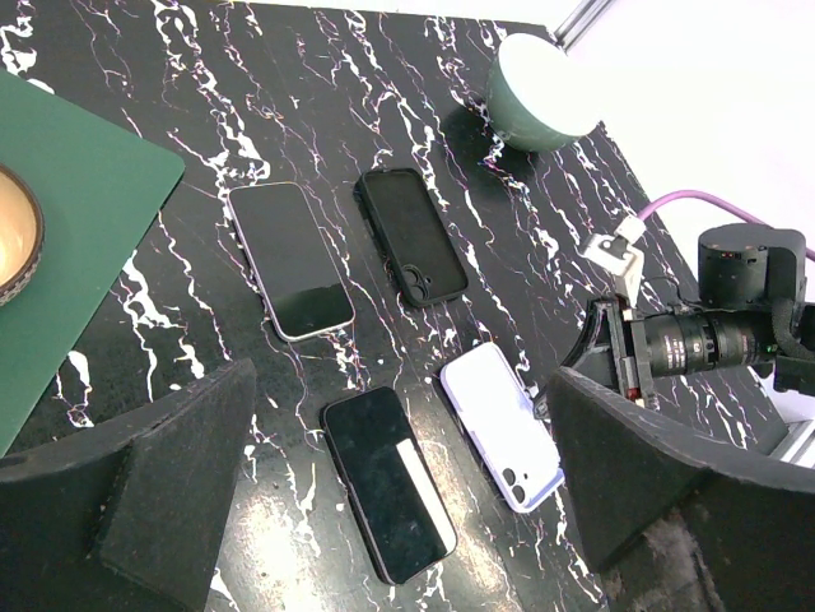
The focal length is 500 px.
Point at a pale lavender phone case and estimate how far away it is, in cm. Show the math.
Location: (513, 443)
Edges: (465, 355), (544, 497)
Size in the image = √((544 - 465)² + (497 - 355)²) = 162 px
Real size ≈ 15.3 cm
Distance from the camera = focal length × real size / size in the image = 500 × 15.3 / 162 = 47.2 cm
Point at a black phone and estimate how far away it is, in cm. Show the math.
Location: (409, 228)
Edges: (382, 170), (442, 300)
Size in the image = √((442 - 382)² + (300 - 170)²) = 143 px
Real size ≈ 15.1 cm
Distance from the camera = focal length × real size / size in the image = 500 × 15.1 / 143 = 52.8 cm
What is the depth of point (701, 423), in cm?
61.6
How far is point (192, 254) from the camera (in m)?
0.401
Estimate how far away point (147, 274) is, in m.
0.378
